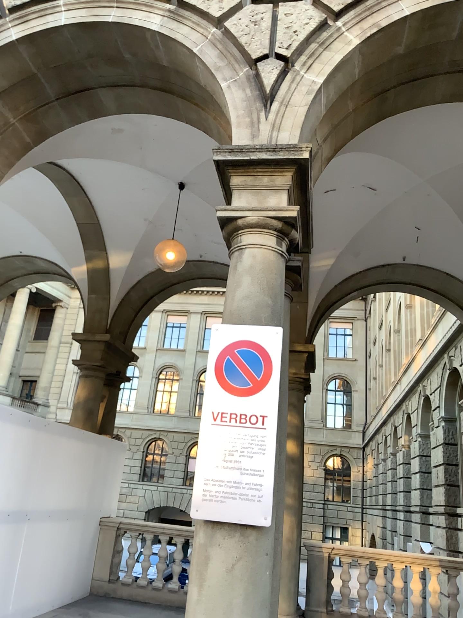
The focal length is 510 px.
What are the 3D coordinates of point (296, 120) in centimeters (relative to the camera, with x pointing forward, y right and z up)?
(336, 43, 119)

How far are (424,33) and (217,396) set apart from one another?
3060mm

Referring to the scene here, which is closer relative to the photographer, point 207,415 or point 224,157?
point 207,415

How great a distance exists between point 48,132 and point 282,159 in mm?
2763

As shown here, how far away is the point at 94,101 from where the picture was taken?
15.6 feet

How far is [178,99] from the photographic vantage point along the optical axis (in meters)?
4.49

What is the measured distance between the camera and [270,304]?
3010 mm

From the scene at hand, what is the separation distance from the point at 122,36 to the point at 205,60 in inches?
31.4

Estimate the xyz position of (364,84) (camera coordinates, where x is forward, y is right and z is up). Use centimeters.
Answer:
(400, 104, 169)

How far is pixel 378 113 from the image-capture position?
431 cm

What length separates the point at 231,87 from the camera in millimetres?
3531

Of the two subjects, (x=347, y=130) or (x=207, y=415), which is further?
(x=347, y=130)

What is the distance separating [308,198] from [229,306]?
1.15 meters

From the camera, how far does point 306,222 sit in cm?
367

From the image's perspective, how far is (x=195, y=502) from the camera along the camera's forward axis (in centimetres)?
257

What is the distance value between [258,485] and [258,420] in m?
0.32

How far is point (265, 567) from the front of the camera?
2.94 m

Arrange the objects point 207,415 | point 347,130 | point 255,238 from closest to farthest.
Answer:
point 207,415 < point 255,238 < point 347,130

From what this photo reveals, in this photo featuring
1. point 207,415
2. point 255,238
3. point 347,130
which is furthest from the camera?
point 347,130

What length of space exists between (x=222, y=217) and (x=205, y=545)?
184 cm

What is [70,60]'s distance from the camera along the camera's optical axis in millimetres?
4316

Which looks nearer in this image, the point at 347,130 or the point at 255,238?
the point at 255,238

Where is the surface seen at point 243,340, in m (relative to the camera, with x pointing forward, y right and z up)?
(2.80, 0.07, -0.21)
